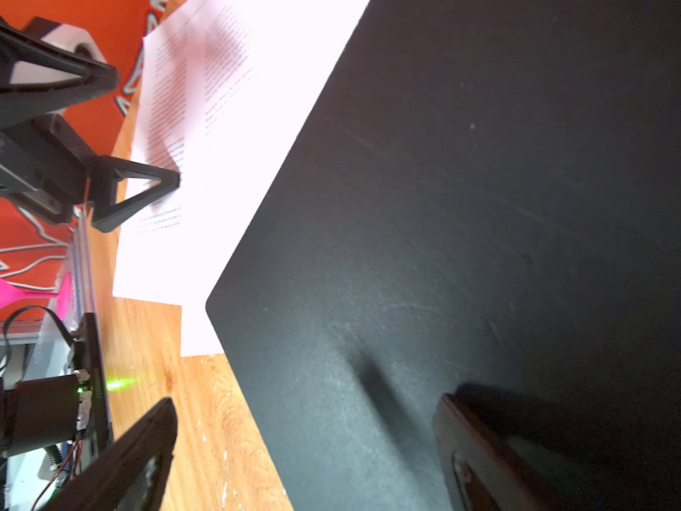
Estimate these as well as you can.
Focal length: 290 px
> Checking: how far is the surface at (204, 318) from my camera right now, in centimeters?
19.2 centimeters.
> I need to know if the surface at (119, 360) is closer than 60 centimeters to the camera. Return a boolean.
true
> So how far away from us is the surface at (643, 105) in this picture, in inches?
Close to 3.4 inches.
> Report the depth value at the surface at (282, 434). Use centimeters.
It's 14.0 centimeters away.
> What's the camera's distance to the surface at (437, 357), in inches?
Close to 4.2 inches.
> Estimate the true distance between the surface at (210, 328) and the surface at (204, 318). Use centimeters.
They're about 1.0 centimeters apart.
